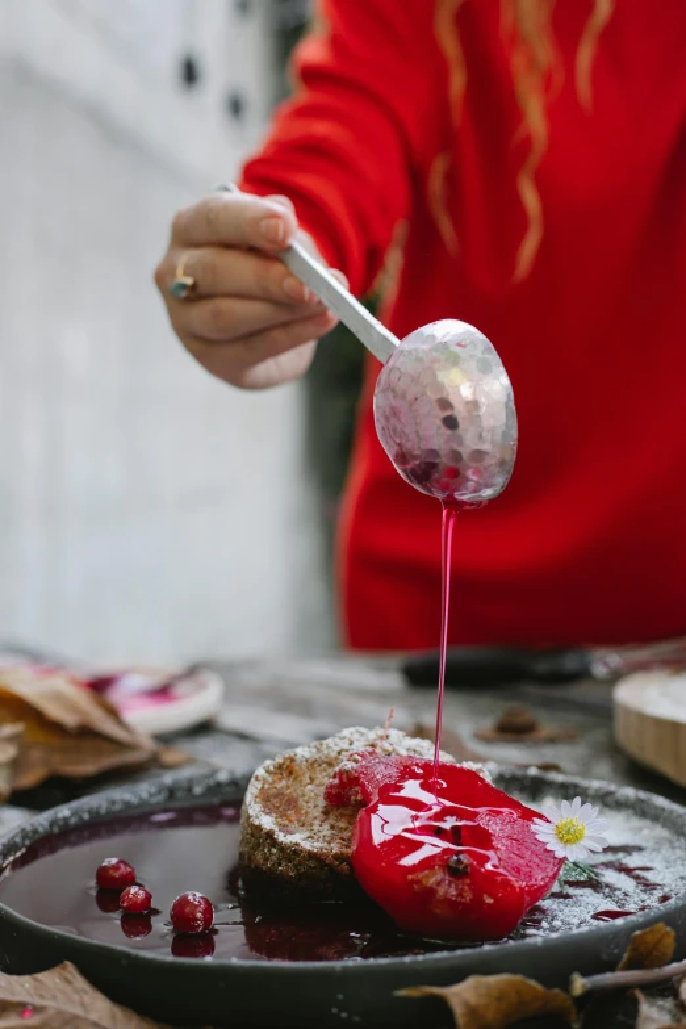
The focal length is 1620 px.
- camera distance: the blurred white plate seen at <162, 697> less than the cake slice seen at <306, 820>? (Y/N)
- N
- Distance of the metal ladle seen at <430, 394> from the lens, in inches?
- About 26.0 inches
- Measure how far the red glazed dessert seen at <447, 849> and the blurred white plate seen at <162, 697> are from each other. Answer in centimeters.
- About 44.9 centimeters
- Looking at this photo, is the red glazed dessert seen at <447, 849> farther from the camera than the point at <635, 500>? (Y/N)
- N
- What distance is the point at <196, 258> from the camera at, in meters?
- About 0.884 meters
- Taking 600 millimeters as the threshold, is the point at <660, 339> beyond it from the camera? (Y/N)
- Y
